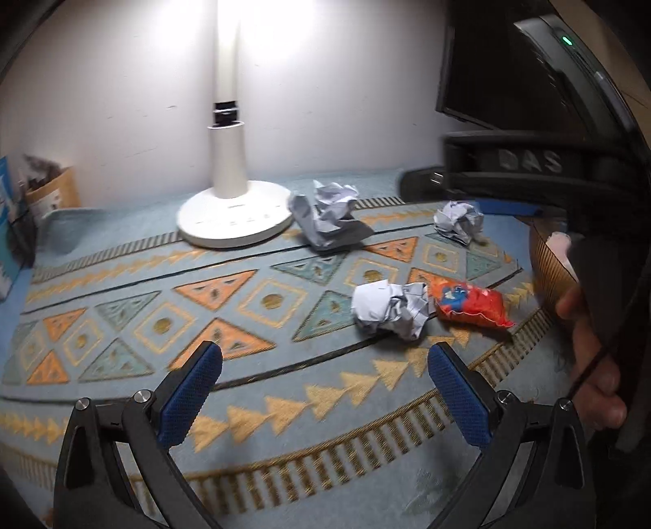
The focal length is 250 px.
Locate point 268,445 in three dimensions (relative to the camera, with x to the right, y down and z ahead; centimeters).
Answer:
(-3.2, 10.4, 12.2)

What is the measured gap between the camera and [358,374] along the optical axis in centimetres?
16.4

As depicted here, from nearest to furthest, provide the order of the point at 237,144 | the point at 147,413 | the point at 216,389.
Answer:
1. the point at 147,413
2. the point at 216,389
3. the point at 237,144

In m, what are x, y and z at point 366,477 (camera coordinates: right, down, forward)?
(0.026, 0.121, 0.109)

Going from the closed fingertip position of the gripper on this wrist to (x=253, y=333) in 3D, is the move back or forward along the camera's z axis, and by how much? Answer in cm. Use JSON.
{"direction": "forward", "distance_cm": 5.2}

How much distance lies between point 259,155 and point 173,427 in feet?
1.243

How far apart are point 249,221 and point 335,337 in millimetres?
164

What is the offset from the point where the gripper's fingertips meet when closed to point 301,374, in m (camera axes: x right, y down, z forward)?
(-0.014, 0.036, 0.031)

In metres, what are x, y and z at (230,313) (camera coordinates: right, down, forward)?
(-0.075, 0.034, 0.194)

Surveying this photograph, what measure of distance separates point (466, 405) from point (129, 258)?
12.98 inches

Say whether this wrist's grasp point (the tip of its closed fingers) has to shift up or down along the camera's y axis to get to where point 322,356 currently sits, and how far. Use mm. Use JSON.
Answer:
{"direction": "down", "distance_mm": 26}

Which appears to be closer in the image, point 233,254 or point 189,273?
point 189,273

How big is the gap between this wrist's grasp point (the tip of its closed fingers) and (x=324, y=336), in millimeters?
57

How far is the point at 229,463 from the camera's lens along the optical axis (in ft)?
0.356

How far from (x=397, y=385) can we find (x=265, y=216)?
222mm

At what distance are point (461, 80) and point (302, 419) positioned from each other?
0.474 metres

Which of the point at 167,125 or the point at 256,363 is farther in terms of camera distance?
the point at 167,125

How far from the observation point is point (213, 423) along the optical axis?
127 millimetres

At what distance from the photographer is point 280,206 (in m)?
0.299

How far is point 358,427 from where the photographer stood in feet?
0.441

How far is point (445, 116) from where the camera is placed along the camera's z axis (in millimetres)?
415

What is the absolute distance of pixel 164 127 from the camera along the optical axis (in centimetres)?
26.5

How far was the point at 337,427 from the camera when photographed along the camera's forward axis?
0.441ft

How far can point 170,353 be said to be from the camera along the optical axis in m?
0.160

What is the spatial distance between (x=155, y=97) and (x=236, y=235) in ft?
0.845

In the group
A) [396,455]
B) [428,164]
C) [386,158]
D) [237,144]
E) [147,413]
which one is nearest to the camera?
[147,413]

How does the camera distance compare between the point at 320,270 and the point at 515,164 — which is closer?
the point at 515,164
